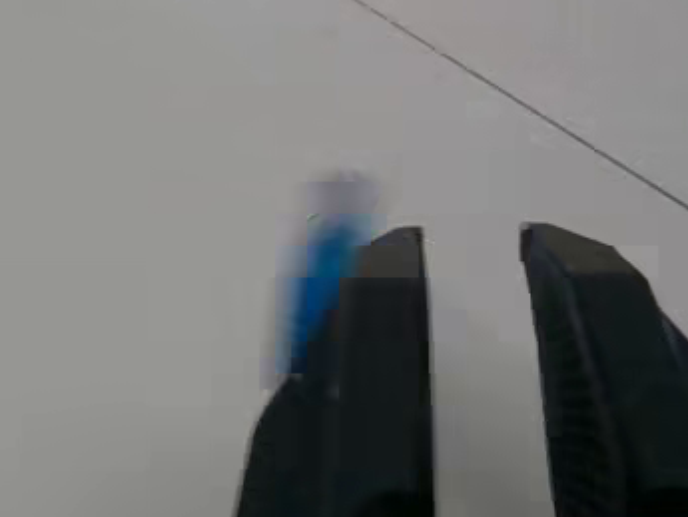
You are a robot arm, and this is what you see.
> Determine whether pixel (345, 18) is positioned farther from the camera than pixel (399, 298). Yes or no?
yes
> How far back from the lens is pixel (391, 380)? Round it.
0.07m
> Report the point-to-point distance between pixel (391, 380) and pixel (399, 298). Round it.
0.01m
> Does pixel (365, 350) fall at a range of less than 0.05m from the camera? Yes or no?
no
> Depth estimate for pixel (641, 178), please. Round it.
0.20m
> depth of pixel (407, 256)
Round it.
0.08m
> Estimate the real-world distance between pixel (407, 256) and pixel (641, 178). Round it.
0.14m
